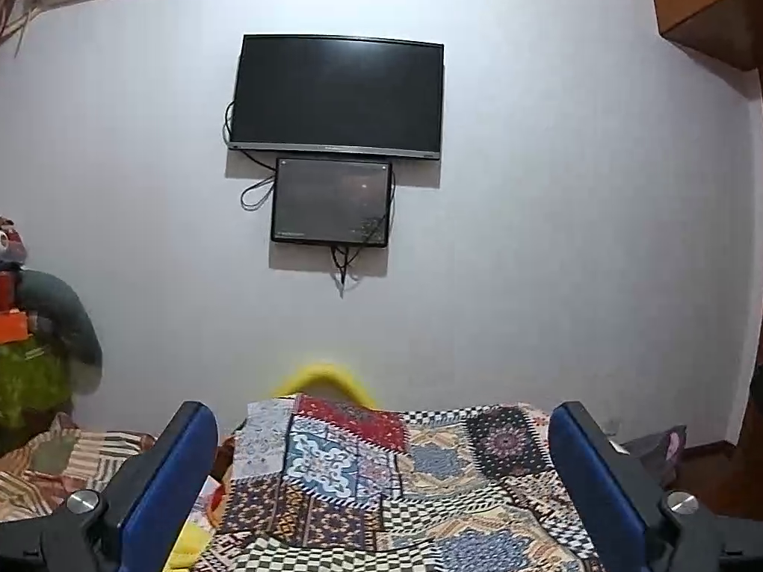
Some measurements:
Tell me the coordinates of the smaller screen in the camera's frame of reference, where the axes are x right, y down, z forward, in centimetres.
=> (-17.0, -26.9, 150.9)
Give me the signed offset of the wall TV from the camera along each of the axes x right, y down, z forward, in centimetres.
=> (-15.4, -63.3, 147.8)
